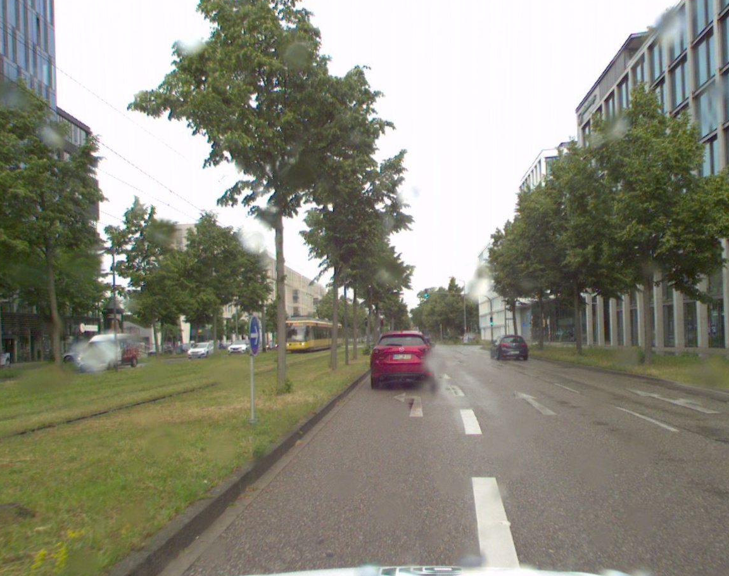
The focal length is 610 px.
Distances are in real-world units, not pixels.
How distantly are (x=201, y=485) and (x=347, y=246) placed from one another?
18438mm

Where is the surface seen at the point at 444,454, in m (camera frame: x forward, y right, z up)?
(7.77, 1.05, -2.14)

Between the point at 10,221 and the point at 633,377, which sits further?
the point at 10,221

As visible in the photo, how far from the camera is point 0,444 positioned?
9.33 meters

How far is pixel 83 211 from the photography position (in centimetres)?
2527

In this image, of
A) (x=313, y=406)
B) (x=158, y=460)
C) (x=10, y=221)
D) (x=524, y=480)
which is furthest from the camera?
(x=10, y=221)

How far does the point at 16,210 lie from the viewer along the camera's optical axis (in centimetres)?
2427

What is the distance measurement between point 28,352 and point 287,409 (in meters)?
64.3

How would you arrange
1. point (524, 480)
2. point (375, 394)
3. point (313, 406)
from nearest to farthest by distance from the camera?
point (524, 480), point (313, 406), point (375, 394)

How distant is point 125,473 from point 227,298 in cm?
4052

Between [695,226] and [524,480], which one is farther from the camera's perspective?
[695,226]

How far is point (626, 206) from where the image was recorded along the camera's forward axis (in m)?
21.6

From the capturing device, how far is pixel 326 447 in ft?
28.0

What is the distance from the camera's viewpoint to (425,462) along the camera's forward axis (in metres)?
7.29

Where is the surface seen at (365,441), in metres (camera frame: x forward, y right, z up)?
(8.90, 0.04, -2.24)

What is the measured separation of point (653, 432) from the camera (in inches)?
353

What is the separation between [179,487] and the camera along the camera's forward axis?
18.0ft

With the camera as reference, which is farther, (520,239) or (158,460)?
(520,239)

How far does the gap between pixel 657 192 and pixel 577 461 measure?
1699 cm

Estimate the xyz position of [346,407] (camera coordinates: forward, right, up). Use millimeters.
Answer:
(13293, -354, -2584)

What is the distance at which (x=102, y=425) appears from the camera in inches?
442

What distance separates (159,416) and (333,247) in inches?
524

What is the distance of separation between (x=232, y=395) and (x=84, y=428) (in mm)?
5326
